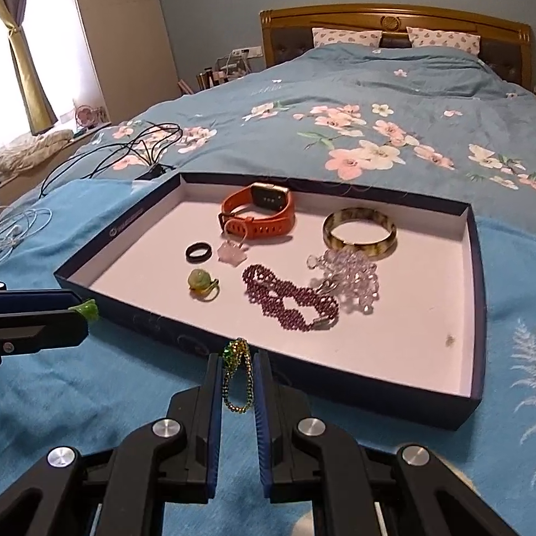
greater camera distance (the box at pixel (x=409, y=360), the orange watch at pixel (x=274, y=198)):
The orange watch
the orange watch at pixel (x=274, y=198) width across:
66 mm
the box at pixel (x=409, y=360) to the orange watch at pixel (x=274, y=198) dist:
192 mm
